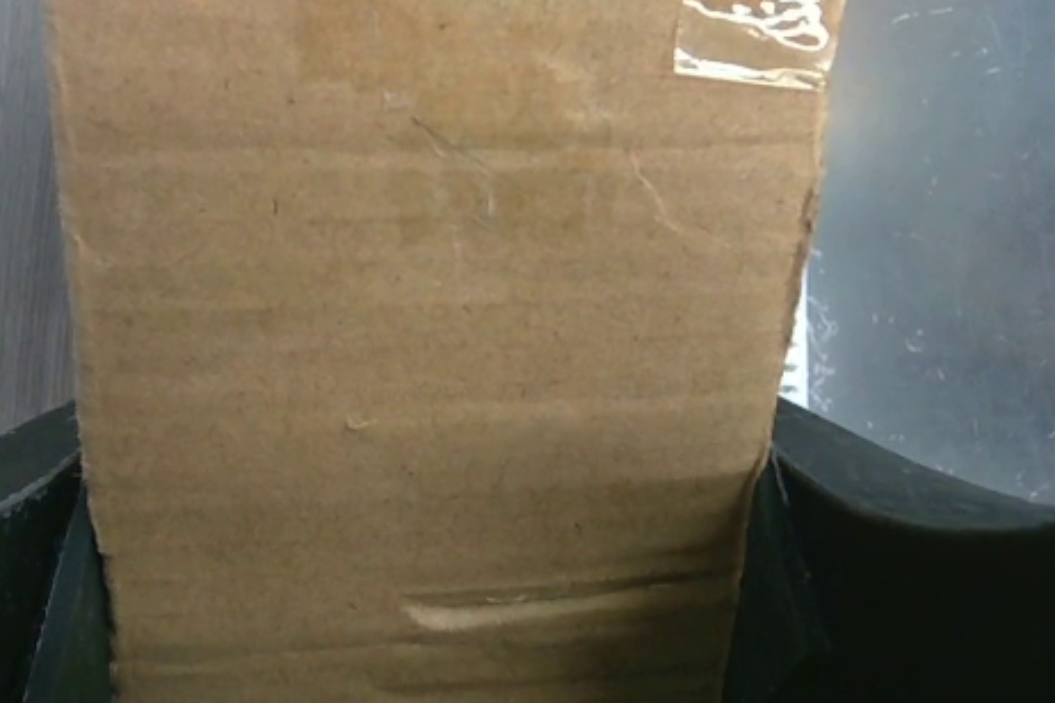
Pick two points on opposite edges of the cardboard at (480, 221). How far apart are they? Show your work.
Actual size ≈ 6.1 cm
Endpoints: (67, 221), (809, 221)
Size in pixels = 809 − 67 = 742 px
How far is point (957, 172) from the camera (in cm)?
53.0
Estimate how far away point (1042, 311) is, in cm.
55.3
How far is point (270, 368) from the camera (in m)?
0.074
